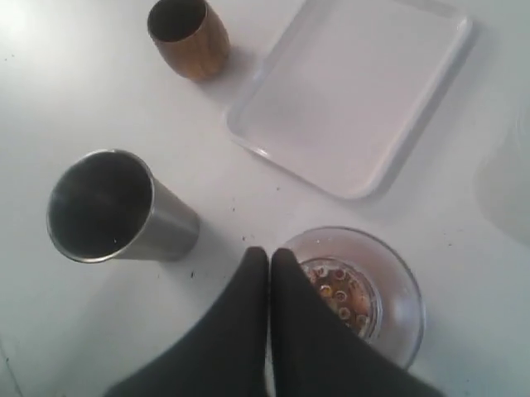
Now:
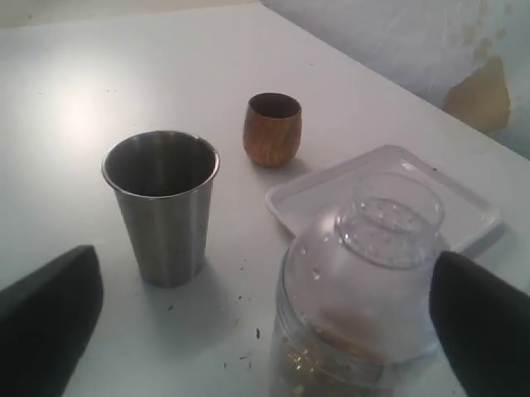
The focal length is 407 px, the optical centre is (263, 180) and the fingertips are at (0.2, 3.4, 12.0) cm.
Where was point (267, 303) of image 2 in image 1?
[270, 230]
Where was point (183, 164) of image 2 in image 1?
[121, 178]
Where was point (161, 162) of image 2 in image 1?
[99, 194]
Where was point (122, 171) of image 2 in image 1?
[80, 233]
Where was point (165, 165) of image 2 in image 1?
[105, 192]
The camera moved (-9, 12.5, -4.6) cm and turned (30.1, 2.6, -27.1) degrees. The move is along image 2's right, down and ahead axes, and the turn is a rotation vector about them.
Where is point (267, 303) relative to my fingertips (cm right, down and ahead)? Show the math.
Same point in image 1: (270, 230)
Lens distortion: small
Corrected for the turn = (270, 230) rotated by (-30.1, -2.6, 27.1) degrees = (163, 470)
Shift in y = 470 - 303 = 167 px
Pixels from centre = 470 - 180 = 290 px
Depth = (focal length * move down - pixels from centre * move ahead) / shift = (407 * 12.5 - 290 * (-4.6)) / 167 = (5087.5 - (-1334)) / 167 = 6421.5 / 167 = 38.5 cm
Right of the camera = (x - centre x) * depth / focal length = (267 - 263) * 38.5 / 407 = 0.4 cm
Down from the camera = (y - centre y) * depth / focal length = (303 - 180) * 38.5 / 407 = 11.6 cm
Offset = (right, down, depth) - fingertips = (0.4, 11.6, 38.5) - (0.2, 3.4, 12.0) = (0.2, 8.2, 26.5) cm
Would closing now pinch that exact spot? no
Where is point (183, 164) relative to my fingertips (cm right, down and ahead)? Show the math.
Same point in image 1: (121, 178)
Lens distortion: small
Corrected for the turn = (121, 178) rotated by (-30.1, -2.6, 27.1) degrees = (50, 322)
Shift in y = 322 - 164 = 158 px
Pixels from centre = 322 - 180 = 142 px
Depth = (focal length * move down - pixels from centre * move ahead) / shift = (407 * 12.5 - 142 * (-4.6)) / 158 = (5087.5 - (-653.2)) / 158 = 5740.7 / 158 = 36.3 cm
Right of the camera = (x - centre x) * depth / focal length = (183 - 263) * 36.3 / 407 = -7.1 cm
Down from the camera = (y - centre y) * depth / focal length = (164 - 180) * 36.3 / 407 = -1.4 cm
Offset = (right, down, depth) - fingertips = (-7.1, -1.4, 36.3) - (0.2, 3.4, 12.0) = (-7.3, -4.8, 24.3) cm
Would closing now pinch that exact spot? no
